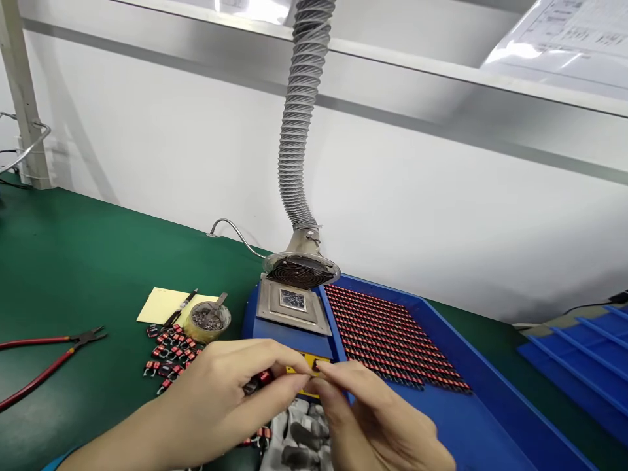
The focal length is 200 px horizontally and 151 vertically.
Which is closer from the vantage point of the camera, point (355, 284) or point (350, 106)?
point (350, 106)

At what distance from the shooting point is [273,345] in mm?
138

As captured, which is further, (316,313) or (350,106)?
(350,106)

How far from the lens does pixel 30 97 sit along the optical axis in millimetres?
367

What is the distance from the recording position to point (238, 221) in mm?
782

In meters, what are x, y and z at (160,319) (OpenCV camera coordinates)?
(-0.288, 0.221, 0.327)

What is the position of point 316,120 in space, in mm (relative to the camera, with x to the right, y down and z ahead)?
(3, -425, 604)

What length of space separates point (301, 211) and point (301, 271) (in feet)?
0.803

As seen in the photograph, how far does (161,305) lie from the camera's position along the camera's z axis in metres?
0.355

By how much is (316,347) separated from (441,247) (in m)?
0.679

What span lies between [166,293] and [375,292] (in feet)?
2.175

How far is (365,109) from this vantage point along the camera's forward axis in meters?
0.603

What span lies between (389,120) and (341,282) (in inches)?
24.83

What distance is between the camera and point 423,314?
0.784 meters

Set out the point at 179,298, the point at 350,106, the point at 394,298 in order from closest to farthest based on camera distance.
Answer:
1. the point at 179,298
2. the point at 350,106
3. the point at 394,298

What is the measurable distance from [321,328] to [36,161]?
116.1 cm

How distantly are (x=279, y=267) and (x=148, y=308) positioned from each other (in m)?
0.305

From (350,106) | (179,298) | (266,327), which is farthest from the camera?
(350,106)

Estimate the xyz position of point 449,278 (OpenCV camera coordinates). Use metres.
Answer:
(0.459, 0.210, 0.975)

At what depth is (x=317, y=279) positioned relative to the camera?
0.509 m

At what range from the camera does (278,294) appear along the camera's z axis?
436 millimetres

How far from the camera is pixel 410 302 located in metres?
0.822

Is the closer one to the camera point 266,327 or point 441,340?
point 266,327
